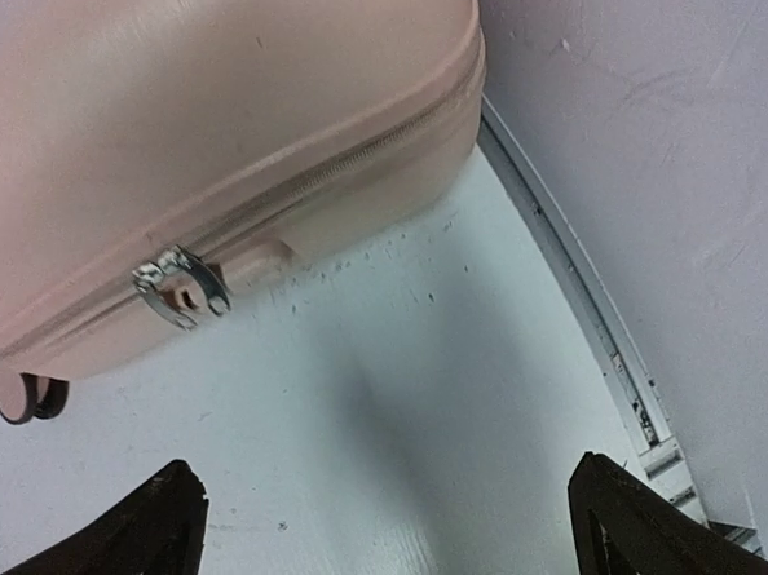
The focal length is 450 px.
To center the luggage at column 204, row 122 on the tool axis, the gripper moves 68 millimetres to the left and 70 millimetres up.
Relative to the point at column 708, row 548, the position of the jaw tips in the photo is higher.
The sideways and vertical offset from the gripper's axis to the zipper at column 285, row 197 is 46 millimetres to the left and 30 millimetres up.
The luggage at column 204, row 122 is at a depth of 151 millimetres.
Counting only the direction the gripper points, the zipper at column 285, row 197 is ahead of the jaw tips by 127 millimetres.
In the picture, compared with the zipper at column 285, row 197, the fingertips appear lower.
